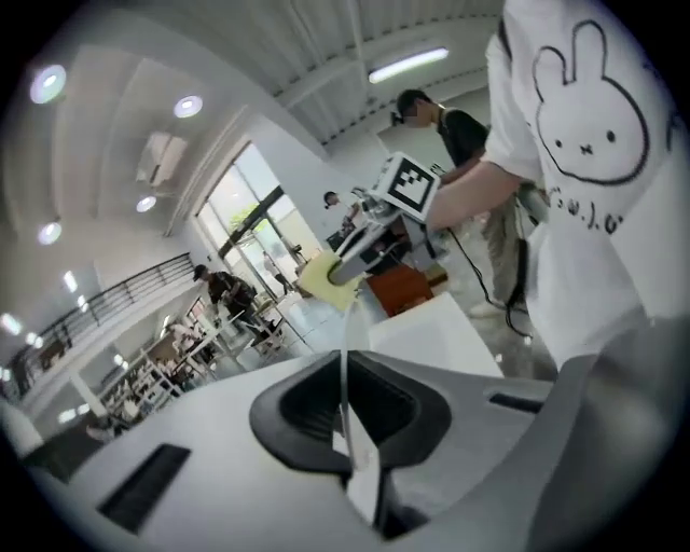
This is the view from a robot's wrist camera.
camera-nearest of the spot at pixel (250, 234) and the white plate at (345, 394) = the white plate at (345, 394)
